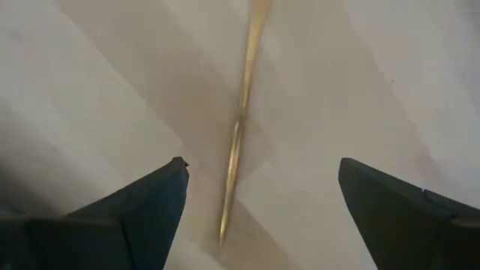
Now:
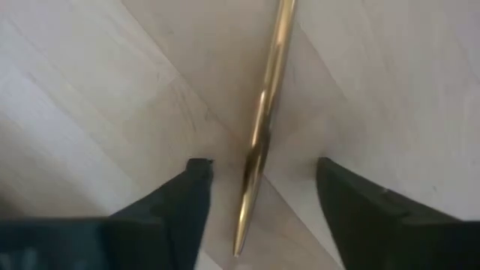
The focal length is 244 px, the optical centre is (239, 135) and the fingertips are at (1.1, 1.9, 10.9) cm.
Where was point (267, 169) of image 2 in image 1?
[238, 194]
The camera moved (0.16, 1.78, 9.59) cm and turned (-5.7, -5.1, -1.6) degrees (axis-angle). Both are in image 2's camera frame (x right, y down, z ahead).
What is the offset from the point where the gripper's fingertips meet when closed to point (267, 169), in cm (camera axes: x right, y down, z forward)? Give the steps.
In image 1: (238, 194)
Lens distortion: small
Without the rotation = (238, 194) rotated by (5.7, 5.1, 1.6) degrees = (258, 169)
Parallax in x = 258 - 267 = -9 px, too small to triangulate
Estimated depth ~ 9.4 cm
Right of the camera = (x - centre x) * depth / focal length = (267 - 239) * 9.4 / 244 = 1.1 cm
Down from the camera = (y - centre y) * depth / focal length = (169 - 135) * 9.4 / 244 = 1.3 cm
From the fingertips = (right, down, depth) - fingertips = (1.1, 1.3, 9.4) - (1.1, 1.9, 10.9) = (0.0, -0.6, -1.5) cm
Between the fingers? maybe
